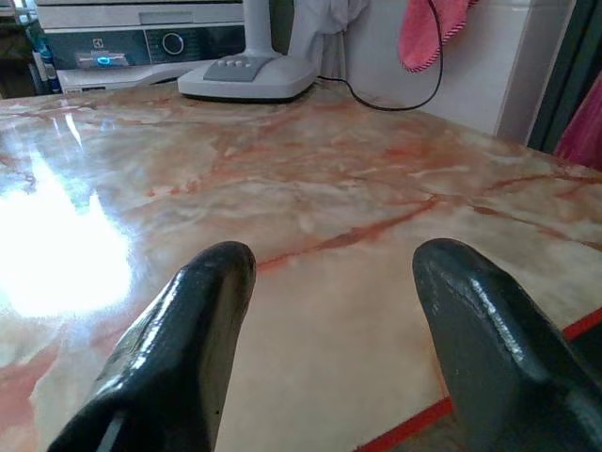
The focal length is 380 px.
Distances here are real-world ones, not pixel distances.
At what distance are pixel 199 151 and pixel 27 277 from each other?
23.7 cm

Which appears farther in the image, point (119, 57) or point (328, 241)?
point (119, 57)

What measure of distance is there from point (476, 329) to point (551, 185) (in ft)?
1.200

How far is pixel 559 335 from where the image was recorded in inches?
2.40

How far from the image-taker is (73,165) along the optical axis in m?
0.421

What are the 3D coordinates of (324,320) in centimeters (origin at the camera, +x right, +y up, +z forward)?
(1.5, -5.8, 22.2)

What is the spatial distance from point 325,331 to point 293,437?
2.43 inches

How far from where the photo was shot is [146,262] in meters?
0.271

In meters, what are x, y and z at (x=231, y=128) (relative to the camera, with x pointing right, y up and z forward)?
(-0.094, 0.130, 0.517)

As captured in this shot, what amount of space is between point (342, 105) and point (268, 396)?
51.5 centimetres

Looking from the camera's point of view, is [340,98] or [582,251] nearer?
[582,251]

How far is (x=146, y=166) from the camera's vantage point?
0.415 meters

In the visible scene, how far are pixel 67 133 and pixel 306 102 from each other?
0.360 metres

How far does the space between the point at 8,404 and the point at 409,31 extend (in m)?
0.659

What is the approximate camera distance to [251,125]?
528mm

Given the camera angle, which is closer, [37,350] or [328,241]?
[37,350]

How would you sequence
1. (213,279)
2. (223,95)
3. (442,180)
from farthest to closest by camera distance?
(223,95) > (442,180) > (213,279)

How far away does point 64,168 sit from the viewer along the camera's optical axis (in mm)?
415

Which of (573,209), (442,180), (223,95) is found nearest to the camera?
(573,209)

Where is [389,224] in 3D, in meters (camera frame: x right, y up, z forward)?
(0.074, -0.001, 0.308)

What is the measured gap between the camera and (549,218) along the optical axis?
12.26 inches

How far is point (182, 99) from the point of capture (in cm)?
65.7

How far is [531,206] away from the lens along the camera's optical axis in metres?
0.329
